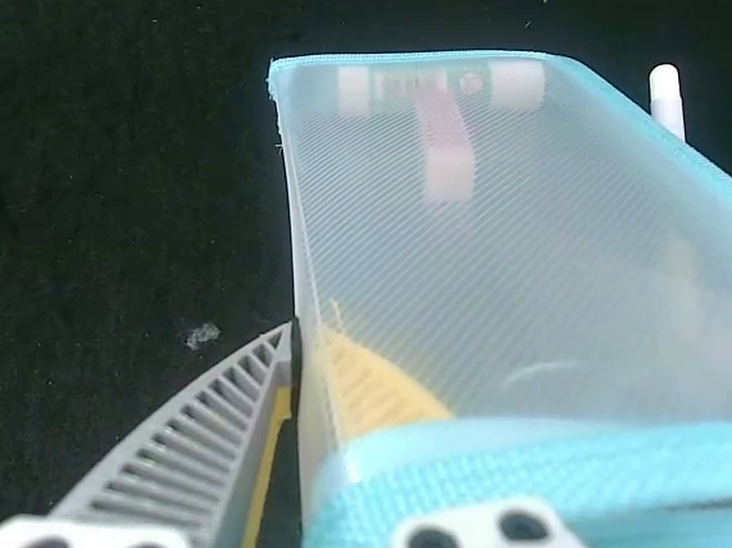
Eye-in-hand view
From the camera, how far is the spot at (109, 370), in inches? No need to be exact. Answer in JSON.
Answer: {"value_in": 9}
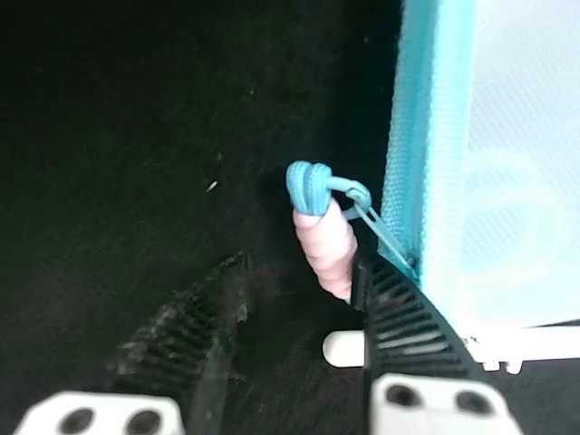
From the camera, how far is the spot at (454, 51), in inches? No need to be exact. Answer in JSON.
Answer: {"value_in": 4}
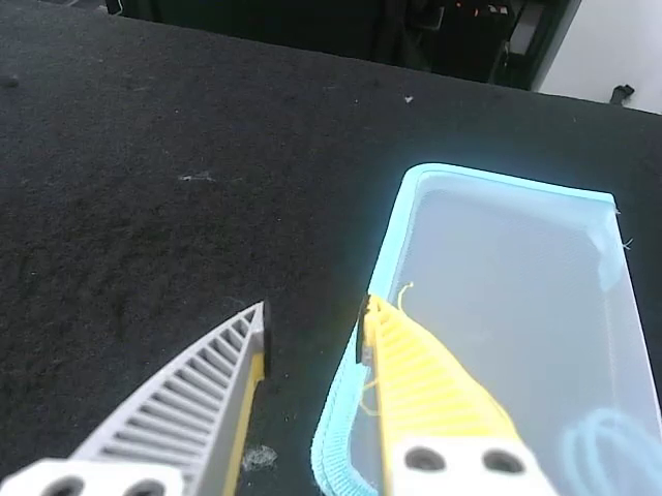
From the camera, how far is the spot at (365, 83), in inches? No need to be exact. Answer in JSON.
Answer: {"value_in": 16}
